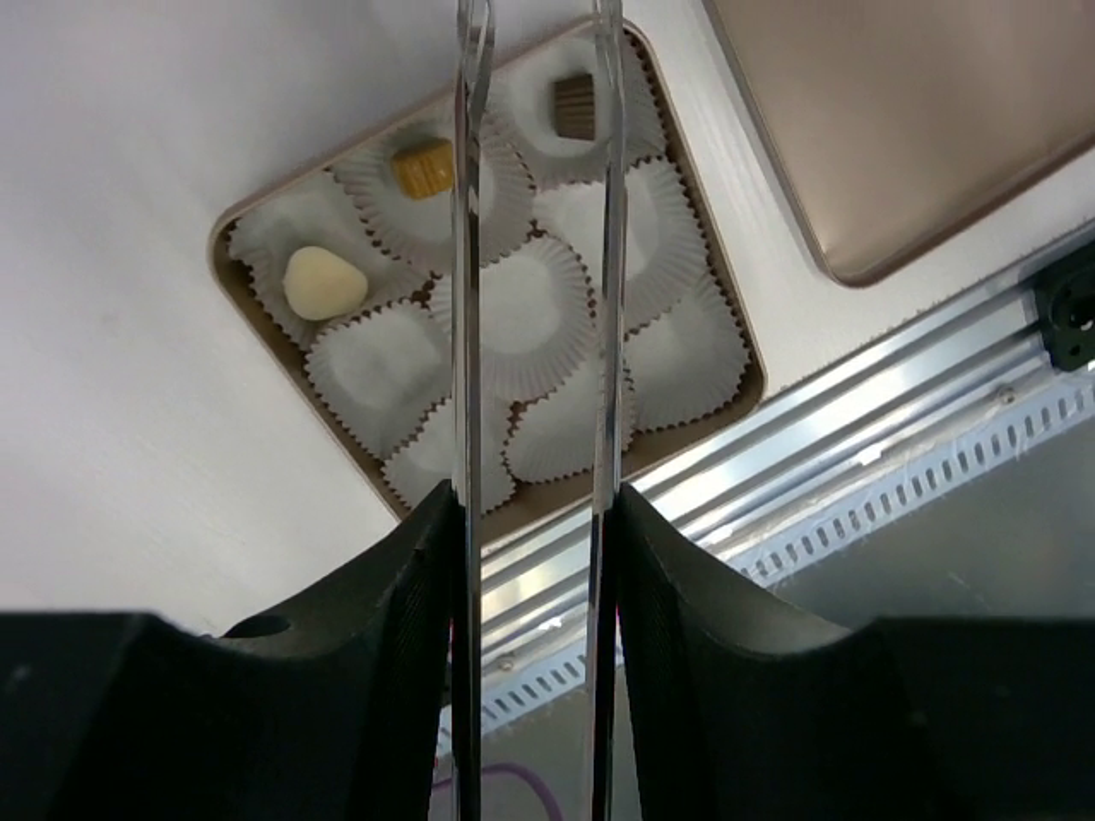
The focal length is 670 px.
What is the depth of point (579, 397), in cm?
33.0
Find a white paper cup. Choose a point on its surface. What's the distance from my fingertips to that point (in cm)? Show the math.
Where the fingertips would meet: at (534, 496), depth ≈ 14.9 cm
White paper cup: at (378, 368), depth ≈ 32.7 cm
Forward = object depth − fingertip depth = 32.7 − 14.9 = 17.8 cm
Right of the fingertips ≈ -7.9 cm
Down from the fingertips ≈ -4.0 cm
Distance = √(forward² + right² + down²) = √(17.8² + (-7.9)² + (-4.0)²) = 19.9 cm
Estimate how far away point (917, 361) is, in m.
0.384
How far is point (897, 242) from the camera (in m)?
0.346
